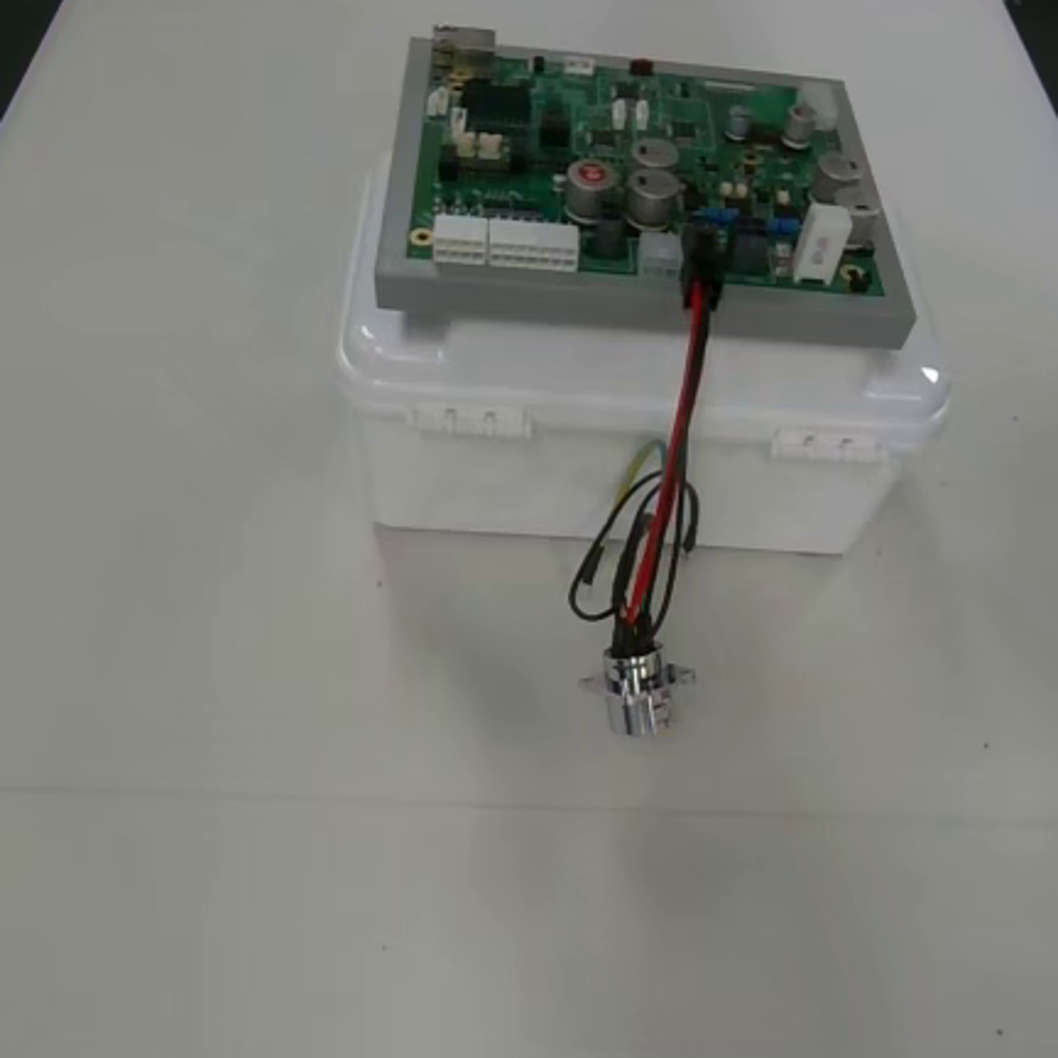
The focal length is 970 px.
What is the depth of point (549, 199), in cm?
35.5
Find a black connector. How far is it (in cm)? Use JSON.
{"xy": [704, 255], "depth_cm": 33.2}
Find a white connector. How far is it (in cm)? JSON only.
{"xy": [515, 246], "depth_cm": 32.5}
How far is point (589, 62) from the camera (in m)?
0.406
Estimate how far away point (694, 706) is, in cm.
42.5
